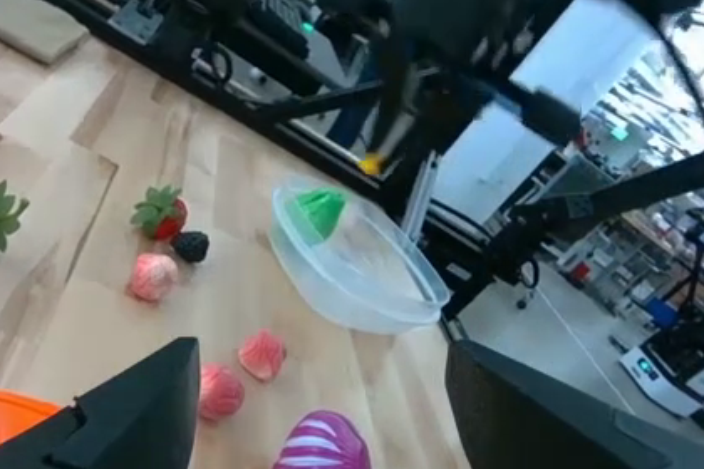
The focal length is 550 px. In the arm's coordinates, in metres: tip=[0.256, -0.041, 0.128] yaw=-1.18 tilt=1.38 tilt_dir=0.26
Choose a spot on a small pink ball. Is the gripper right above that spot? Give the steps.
Small pink ball: at (222, 401)
Spot straight below the gripper: below the image
Error right in the image: about 0.044 m
Error up in the image: about 0.123 m
Image right, in the arm's axes = (cos(yaw), sin(yaw)) = (cos(-1.18), sin(-1.18)) = (0.381, -0.925)
Image up, in the arm's axes = (-sin(yaw), cos(yaw)) = (0.925, 0.381)
Move = error right * image right + error up * image up = 0.044 * (0.381, -0.925) + 0.123 * (0.925, 0.381) = (0.131, 0.006) m
Target = tip + move = (0.256, -0.041) + (0.131, 0.006) = (0.387, -0.035) m
Length of the move = sqrt(0.131^2 + 0.006^2) = 0.131 m
Lined up (within 0.02 m)? 0.131 >= 0.02, so no
